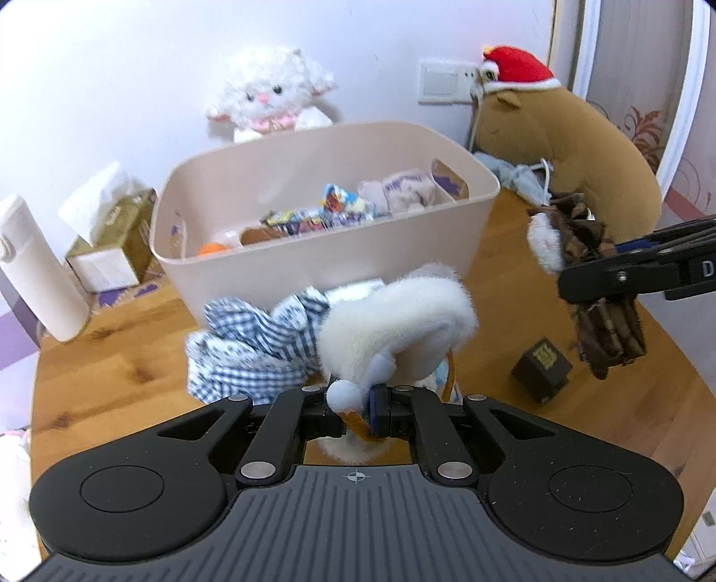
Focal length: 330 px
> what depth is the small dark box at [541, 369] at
23.2 centimeters
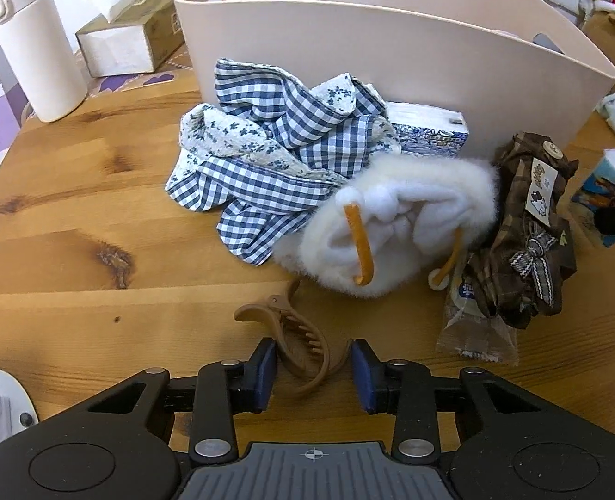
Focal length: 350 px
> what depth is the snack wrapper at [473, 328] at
16.2 centimeters
